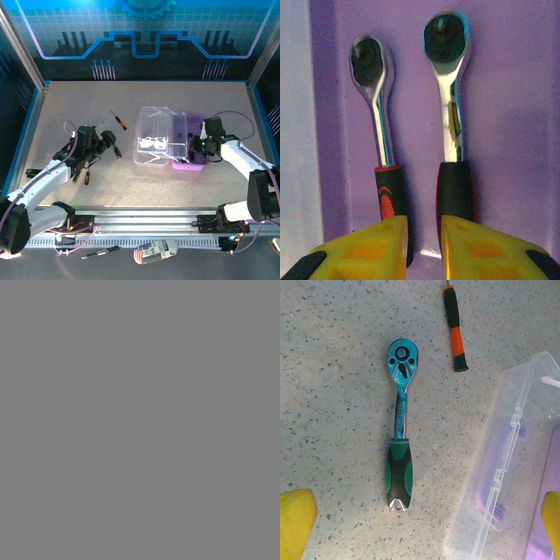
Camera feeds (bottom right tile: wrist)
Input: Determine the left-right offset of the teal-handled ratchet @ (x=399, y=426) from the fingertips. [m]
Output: left 0.025 meters
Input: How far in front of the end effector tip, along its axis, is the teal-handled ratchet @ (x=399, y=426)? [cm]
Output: 10.5 centimeters
